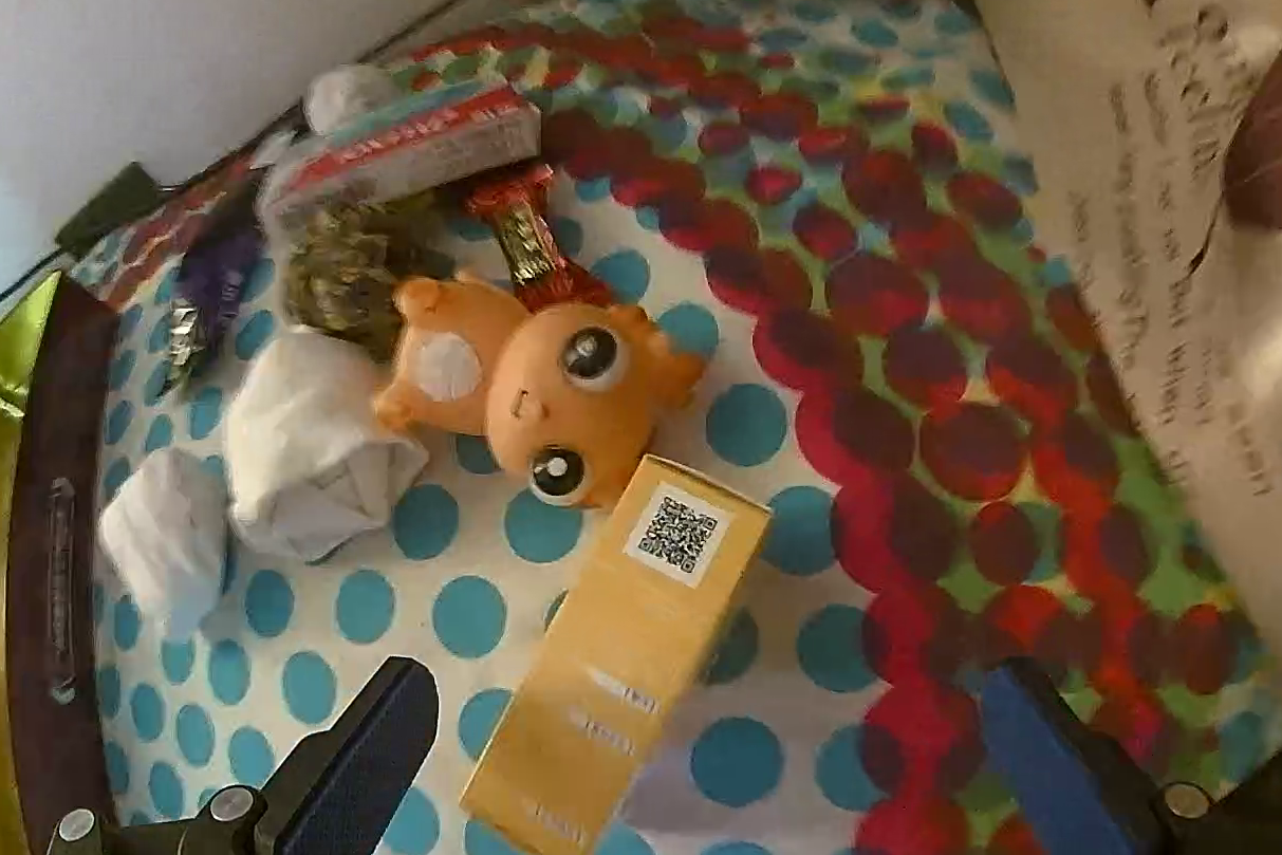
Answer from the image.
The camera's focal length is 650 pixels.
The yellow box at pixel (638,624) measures 3 centimetres across.
